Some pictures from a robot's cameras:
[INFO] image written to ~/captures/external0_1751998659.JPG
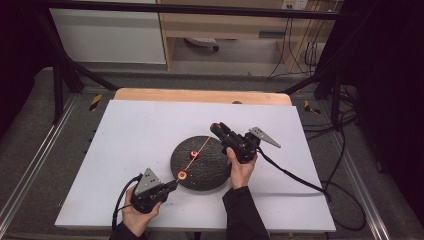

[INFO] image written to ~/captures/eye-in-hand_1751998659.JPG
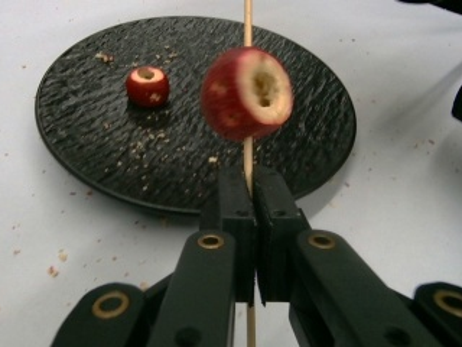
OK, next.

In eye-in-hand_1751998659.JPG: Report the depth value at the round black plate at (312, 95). 23.6 centimeters, roughly.
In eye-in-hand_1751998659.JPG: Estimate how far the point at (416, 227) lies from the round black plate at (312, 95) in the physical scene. Estimated: 11.3 centimeters.
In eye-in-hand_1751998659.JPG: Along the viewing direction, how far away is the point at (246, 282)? The point at (246, 282) sits about 7.8 centimeters away.
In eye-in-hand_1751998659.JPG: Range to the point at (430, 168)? It's about 22.3 centimeters away.
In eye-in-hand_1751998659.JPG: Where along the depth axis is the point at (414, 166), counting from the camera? 22.3 centimeters, roughly.
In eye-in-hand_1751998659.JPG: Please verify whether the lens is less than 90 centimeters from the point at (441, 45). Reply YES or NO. YES
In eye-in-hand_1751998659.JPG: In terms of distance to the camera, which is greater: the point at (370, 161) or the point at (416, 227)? The point at (370, 161), by depth.
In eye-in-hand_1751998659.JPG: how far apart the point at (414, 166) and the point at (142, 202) Estimated: 18.7 centimeters.
